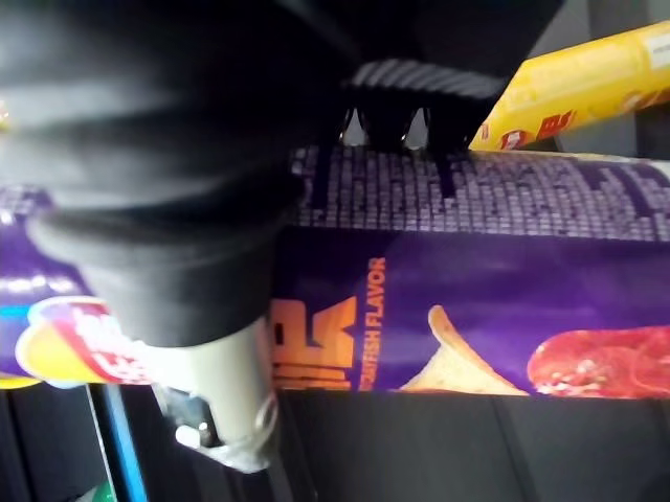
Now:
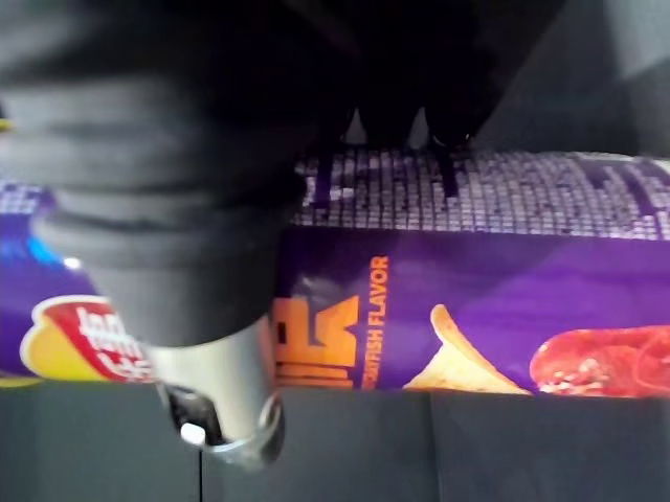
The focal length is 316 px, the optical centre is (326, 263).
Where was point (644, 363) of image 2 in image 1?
moved
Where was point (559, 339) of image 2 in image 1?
moved
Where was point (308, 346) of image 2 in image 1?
moved
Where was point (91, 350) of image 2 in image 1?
moved
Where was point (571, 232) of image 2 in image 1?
moved
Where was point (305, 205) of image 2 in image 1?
on the gripper
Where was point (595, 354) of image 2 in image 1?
moved
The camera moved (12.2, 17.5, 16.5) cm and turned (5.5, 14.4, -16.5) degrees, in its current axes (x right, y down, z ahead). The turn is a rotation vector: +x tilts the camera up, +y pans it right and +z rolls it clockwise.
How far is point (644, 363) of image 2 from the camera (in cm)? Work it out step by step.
Match in image 1: it moved, so can't triangulate
Estimated depth ≈ 8.0 cm
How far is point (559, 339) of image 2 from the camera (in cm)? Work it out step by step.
Match in image 1: it moved, so can't triangulate
Estimated depth ≈ 7.5 cm
